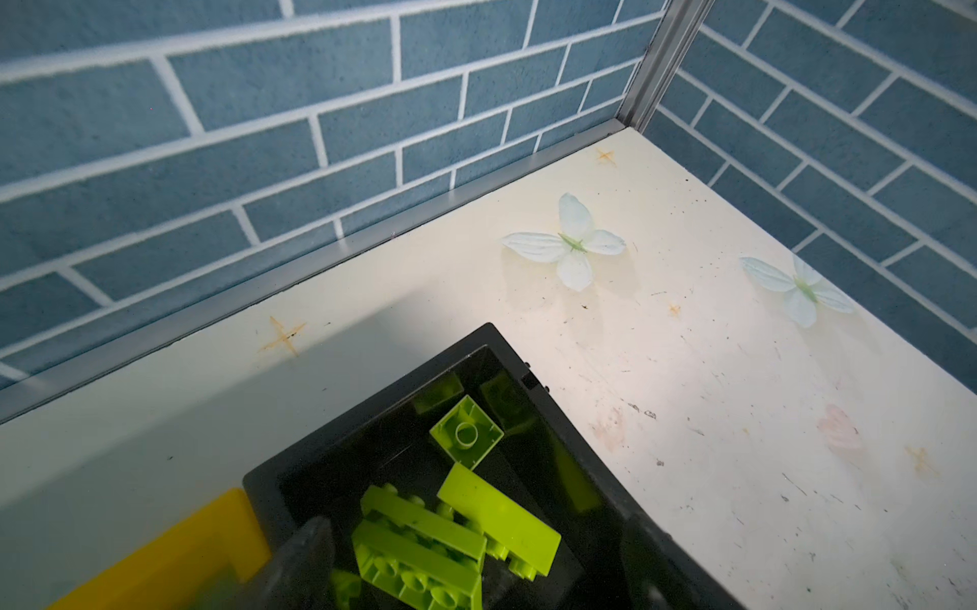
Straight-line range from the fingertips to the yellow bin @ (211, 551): one hundred millimetres.
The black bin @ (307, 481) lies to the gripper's left.
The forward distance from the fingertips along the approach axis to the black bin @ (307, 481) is thirty-nine millimetres.
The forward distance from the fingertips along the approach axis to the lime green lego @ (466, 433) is ninety-three millimetres.
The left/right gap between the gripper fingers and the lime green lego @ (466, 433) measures four millimetres to the left.
